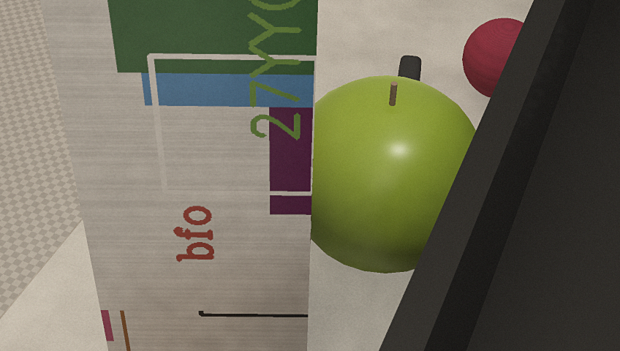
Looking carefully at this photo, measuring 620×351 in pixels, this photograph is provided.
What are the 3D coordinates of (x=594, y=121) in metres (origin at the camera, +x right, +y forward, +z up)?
(0.138, 0.501, 0.026)

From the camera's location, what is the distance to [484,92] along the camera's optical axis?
50.3 centimetres

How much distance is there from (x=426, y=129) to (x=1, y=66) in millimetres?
1365

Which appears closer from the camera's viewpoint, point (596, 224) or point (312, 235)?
point (312, 235)

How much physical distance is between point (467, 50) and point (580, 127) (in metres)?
0.07

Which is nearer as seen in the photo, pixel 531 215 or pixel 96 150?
pixel 96 150

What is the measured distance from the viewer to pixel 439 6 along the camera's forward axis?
1.875ft

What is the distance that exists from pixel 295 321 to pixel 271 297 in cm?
1.4

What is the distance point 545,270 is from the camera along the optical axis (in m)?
0.43

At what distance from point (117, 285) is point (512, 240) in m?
0.19

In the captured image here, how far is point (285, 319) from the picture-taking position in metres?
0.33

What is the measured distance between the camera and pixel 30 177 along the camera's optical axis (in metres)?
1.46

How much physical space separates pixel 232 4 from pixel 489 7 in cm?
35.0

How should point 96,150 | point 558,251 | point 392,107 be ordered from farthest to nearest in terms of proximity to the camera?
point 558,251 > point 392,107 > point 96,150

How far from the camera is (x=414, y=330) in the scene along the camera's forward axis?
264 mm

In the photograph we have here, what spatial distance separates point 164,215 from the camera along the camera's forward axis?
0.30 meters

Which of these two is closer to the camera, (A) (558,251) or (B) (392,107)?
(B) (392,107)

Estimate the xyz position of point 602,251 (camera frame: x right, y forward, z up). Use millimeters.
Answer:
(125, 441, -32)

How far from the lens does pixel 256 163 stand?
0.930ft

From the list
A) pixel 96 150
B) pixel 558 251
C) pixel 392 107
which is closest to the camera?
pixel 96 150

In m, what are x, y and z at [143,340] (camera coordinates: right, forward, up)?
(-0.055, 0.340, -0.054)

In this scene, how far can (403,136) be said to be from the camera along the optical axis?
38.6 cm

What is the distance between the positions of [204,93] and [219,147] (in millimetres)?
19
